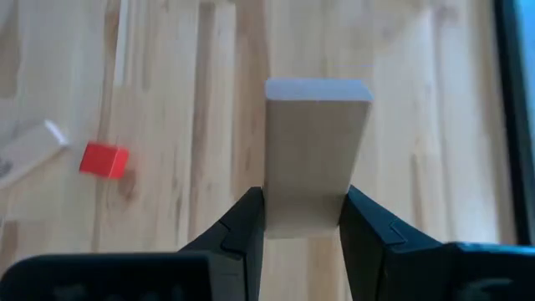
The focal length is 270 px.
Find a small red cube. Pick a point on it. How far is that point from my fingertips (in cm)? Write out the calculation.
Where the fingertips would meet: at (298, 197), depth ~ 10.9 cm
Small red cube: at (104, 159), depth ~ 26.2 cm
Forward = object depth - fingertip depth = 26.2 - 10.9 = 15.3 cm
Right of the fingertips ~ -17.3 cm
Down from the fingertips ~ -1.1 cm
Total distance = sqrt(forward**2 + right**2 + down**2) = sqrt(15.3**2 + (-17.3)**2 + (-1.1)**2) = 23.1 cm
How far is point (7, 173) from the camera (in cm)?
26.1
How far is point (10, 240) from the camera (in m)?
0.27
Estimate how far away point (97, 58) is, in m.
0.30
